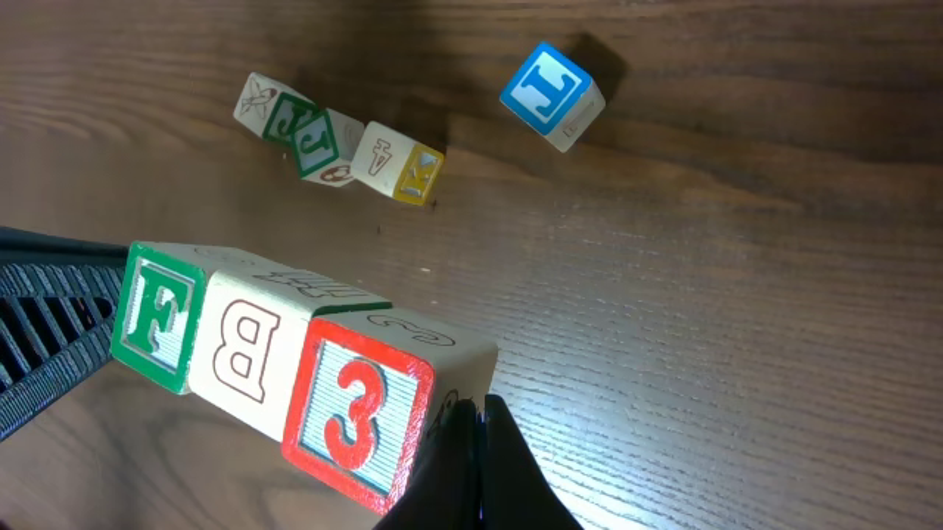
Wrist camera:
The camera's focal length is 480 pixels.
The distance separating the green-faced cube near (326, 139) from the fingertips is 197 mm.
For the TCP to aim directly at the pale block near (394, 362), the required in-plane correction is 13 mm to the left and 20 mm up.
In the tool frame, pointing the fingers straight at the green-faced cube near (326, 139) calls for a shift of 75 mm to the left and 27 mm up.
